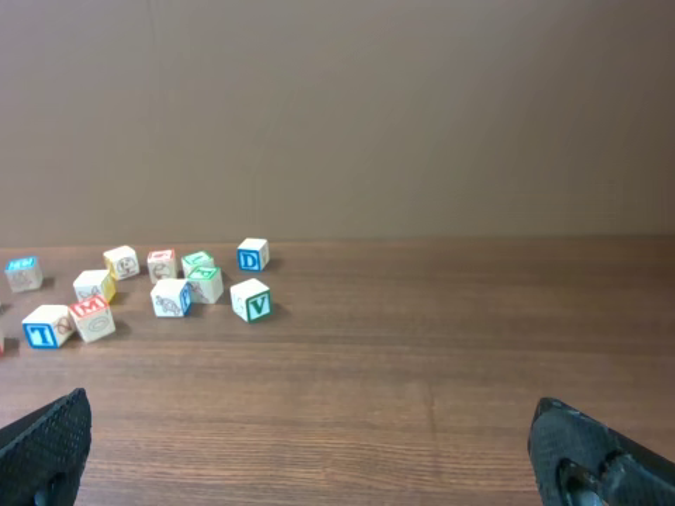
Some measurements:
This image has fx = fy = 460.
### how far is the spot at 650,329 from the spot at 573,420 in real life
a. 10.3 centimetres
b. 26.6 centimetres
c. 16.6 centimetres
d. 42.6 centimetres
d.

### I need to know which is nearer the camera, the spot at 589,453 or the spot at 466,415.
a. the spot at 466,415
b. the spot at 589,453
b.

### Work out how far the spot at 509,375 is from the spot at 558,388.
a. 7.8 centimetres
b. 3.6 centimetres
b.

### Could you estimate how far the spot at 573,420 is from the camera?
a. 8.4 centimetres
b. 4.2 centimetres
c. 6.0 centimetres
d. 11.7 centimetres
a.

